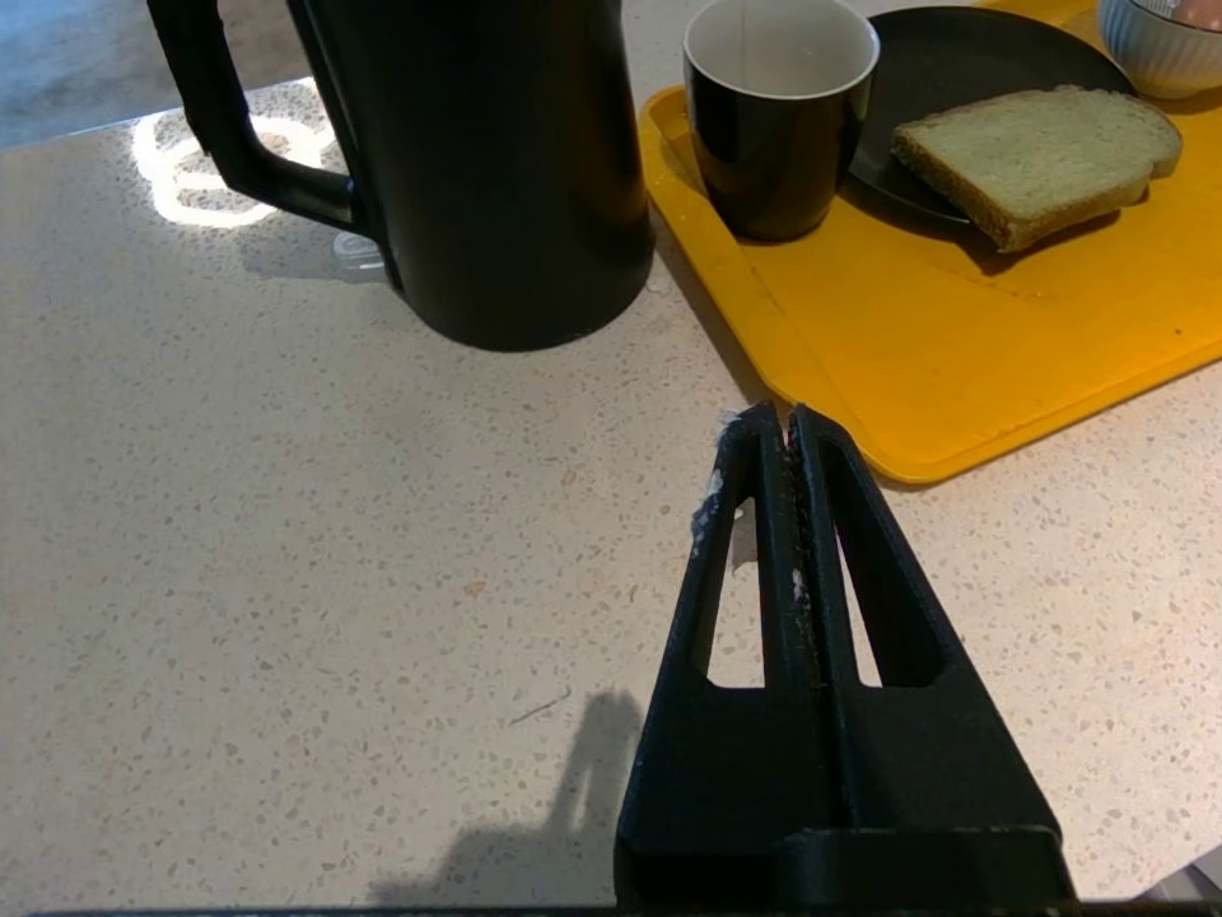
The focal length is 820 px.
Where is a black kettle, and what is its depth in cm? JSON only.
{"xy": [490, 164], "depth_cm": 32.5}
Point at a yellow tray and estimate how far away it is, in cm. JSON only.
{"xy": [1165, 320], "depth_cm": 42.7}
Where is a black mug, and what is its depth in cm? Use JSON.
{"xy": [779, 113], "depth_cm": 37.2}
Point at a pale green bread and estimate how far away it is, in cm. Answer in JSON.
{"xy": [1036, 156], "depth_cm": 44.4}
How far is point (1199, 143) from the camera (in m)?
0.502
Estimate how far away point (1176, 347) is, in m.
0.417
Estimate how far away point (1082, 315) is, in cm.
42.7
